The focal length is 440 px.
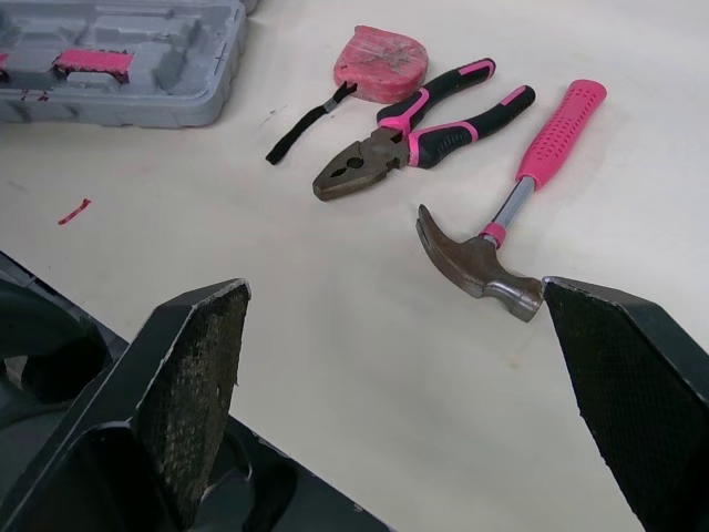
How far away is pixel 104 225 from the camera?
0.22 metres

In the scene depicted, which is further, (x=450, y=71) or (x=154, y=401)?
(x=450, y=71)

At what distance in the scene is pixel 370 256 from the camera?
0.22m

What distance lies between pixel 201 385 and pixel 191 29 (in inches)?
11.79

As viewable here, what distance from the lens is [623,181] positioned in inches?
9.40

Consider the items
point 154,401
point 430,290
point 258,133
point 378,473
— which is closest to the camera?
point 154,401

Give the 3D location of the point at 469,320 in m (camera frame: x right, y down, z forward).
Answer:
(0.051, 0.024, 0.195)

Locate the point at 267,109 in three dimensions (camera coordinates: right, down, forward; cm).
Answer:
(-5.6, -9.9, 27.2)

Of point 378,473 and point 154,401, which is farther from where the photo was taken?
point 378,473

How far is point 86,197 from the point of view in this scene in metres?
0.23

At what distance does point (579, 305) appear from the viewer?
8.6cm

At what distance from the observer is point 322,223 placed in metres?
0.23

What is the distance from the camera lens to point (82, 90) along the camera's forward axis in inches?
10.54

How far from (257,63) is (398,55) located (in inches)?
3.80

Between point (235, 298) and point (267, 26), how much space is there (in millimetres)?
296

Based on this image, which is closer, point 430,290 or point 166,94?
point 430,290

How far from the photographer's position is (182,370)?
6.6 centimetres

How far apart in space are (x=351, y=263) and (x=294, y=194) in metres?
0.05

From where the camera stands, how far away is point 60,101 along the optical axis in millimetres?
254

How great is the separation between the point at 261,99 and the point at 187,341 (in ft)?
0.80

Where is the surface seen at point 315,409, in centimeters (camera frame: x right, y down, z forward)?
(-1.7, 5.8, 17.6)

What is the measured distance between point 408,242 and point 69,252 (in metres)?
0.17

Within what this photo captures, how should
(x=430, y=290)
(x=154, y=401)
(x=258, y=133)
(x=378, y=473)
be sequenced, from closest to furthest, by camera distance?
(x=154, y=401)
(x=378, y=473)
(x=430, y=290)
(x=258, y=133)
